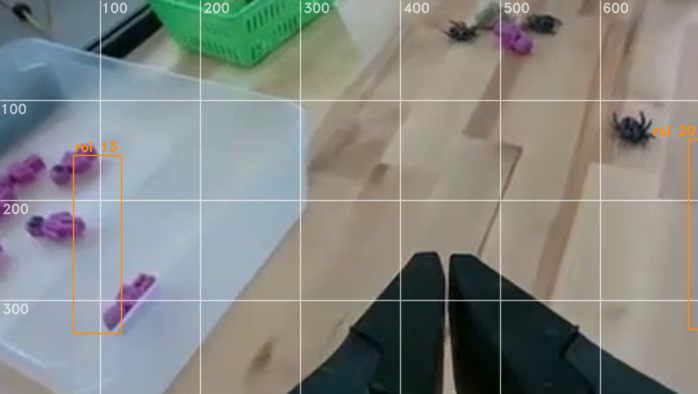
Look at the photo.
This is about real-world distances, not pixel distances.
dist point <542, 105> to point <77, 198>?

Approximately 12.9 in

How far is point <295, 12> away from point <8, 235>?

Approximately 10.9 in

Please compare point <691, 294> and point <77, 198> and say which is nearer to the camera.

Point <691, 294>

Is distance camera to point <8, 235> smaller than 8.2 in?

No

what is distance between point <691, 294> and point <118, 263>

Approximately 12.6 in

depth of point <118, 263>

Approximately 14.8 in

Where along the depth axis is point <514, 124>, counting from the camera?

Approximately 16.6 in

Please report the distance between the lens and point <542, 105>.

Approximately 17.0 in

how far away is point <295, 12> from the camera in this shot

Approximately 20.8 in

